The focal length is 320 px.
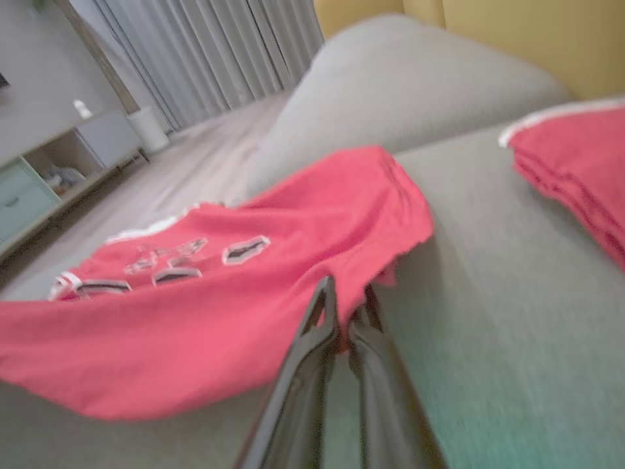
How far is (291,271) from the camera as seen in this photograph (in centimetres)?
19.1

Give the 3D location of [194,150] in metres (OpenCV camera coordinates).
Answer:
(-0.911, -0.648, 2.643)

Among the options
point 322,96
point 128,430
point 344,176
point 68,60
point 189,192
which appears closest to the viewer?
point 128,430

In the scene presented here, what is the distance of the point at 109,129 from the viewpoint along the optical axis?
258.5cm

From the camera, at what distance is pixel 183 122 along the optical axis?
380.1 cm

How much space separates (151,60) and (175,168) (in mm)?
1820

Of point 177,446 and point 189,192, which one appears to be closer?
point 177,446

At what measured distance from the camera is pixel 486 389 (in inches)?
4.68

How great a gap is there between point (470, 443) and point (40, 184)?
2554 mm

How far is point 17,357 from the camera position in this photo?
0.610 ft

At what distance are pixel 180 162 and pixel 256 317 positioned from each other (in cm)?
259.7

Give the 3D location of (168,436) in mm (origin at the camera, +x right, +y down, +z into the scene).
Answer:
(-74, 103, 161)

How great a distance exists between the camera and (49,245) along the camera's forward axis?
6.617 feet

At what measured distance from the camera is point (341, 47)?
1.433 metres

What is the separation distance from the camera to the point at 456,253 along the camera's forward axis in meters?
0.181

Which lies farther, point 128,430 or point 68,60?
point 68,60

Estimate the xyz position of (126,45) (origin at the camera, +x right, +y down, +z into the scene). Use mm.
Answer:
(-1844, -1873, 3436)

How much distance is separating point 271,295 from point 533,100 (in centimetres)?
48.2

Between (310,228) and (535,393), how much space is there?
0.162 meters

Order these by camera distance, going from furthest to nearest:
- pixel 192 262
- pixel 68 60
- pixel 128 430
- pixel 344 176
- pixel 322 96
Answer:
pixel 68 60 > pixel 322 96 > pixel 344 176 > pixel 192 262 > pixel 128 430

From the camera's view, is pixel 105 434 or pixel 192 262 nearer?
pixel 105 434

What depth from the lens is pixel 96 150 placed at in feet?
7.992

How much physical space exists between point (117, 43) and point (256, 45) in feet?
4.575
